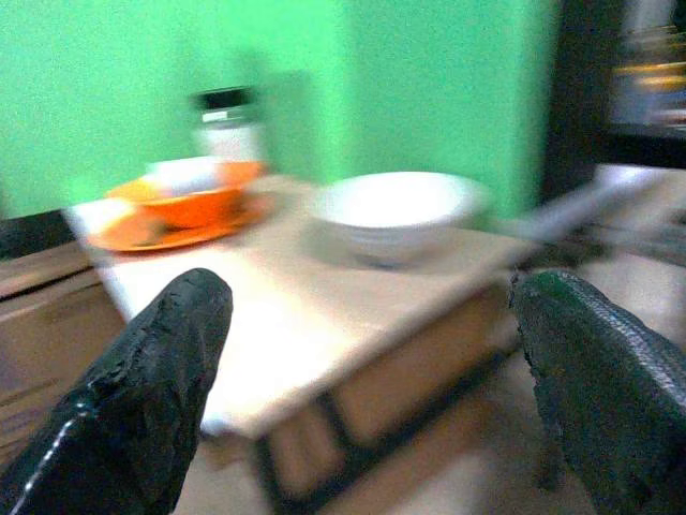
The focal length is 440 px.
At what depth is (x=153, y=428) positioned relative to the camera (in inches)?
2.57

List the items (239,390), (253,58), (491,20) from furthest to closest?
(253,58) > (491,20) > (239,390)

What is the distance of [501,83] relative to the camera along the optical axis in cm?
40.7

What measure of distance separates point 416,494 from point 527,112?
75.6cm

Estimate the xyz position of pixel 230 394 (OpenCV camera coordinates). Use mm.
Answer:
(-71, 91, 278)

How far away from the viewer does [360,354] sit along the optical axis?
1.090 ft

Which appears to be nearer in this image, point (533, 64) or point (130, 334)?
point (130, 334)

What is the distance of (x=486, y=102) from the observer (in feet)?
1.396

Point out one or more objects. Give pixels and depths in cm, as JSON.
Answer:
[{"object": "bowl", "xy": [394, 212], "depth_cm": 49.6}]

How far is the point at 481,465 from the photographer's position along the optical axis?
0.894m

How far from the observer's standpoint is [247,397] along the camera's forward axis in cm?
27.5

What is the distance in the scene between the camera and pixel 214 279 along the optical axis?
0.309ft

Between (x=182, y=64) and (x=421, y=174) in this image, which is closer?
(x=421, y=174)

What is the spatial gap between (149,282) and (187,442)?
418mm

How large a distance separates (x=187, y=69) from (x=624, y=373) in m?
0.889

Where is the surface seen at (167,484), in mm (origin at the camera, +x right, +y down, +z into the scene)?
(-28, 37, 69)

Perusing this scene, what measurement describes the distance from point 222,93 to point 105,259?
373 millimetres

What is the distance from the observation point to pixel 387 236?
401 mm
